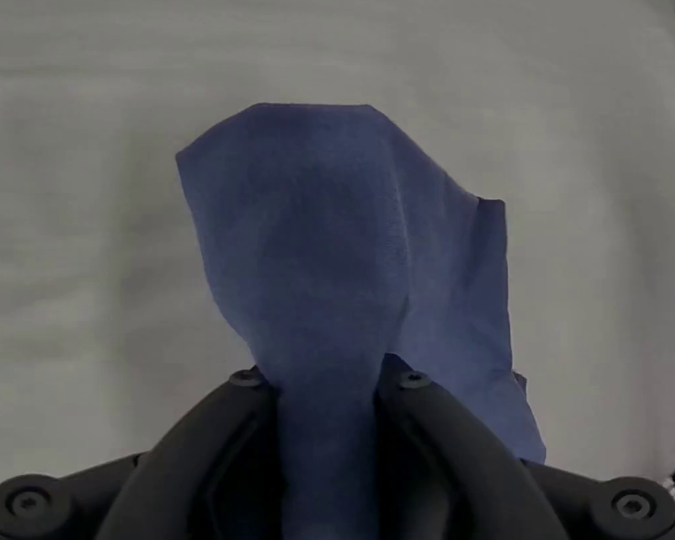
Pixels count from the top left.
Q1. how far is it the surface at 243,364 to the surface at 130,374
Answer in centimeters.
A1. About 6.8 cm.

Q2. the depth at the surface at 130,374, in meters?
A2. About 0.198 m.

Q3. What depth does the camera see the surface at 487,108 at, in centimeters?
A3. Maybe 29.8 cm.

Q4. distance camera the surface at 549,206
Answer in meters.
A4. 0.293 m, roughly.

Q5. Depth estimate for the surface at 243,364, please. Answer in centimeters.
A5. About 21.6 cm from the camera.

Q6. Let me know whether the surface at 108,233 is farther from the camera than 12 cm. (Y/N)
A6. Y

